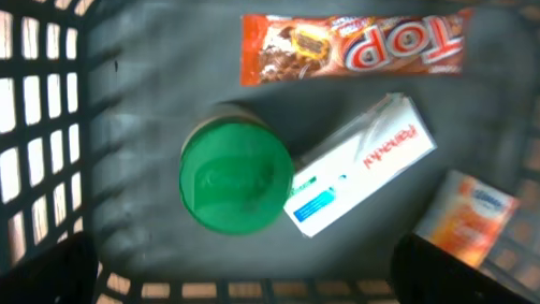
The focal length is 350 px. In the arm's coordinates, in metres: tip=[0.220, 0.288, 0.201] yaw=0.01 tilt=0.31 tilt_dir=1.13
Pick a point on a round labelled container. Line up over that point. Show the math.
Round labelled container: pixel (235, 161)
Going straight down, the gripper lands at: (216, 158)
Gap right in the picture ≈ 0.010 m
Gap up in the picture ≈ -0.002 m
Picture right, in the arm's axes = (cos(yaw), sin(yaw)) = (cos(0.01), sin(0.01)) = (1.000, 0.010)
Picture up, in the arm's axes = (-sin(yaw), cos(yaw)) = (-0.010, 1.000)
Move = gap right × picture right + gap up × picture up = 0.010 × (1.000, 0.010) + (-0.002) × (-0.010, 1.000) = (0.010, -0.002) m
New position = tip + move = (0.220, 0.288) + (0.010, -0.002) = (0.230, 0.286) m
Length of the move = √(0.010² + (-0.002)²) = 0.010 m
Already lined up (within 0.02 m)? 0.010 < 0.02, so yes
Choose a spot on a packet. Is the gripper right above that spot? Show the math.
Packet: pixel (336, 46)
Going straight down, the gripper lands at: (216, 158)
Gap right in the picture ≈ 0.092 m
Gap up in the picture ≈ 0.064 m
Picture right, in the arm's axes = (cos(yaw), sin(yaw)) = (cos(0.01), sin(0.01)) = (1.000, 0.010)
Picture up, in the arm's axes = (-sin(yaw), cos(yaw)) = (-0.010, 1.000)
Move = gap right × picture right + gap up × picture up = 0.092 × (1.000, 0.010) + 0.064 × (-0.010, 1.000) = (0.091, 0.065) m
New position = tip + move = (0.220, 0.288) + (0.091, 0.065) = (0.311, 0.353) m
Length of the move = √(0.091² + 0.065²) = 0.112 m
Lined up (within 0.02 m)? 0.112 ≥ 0.02, so no
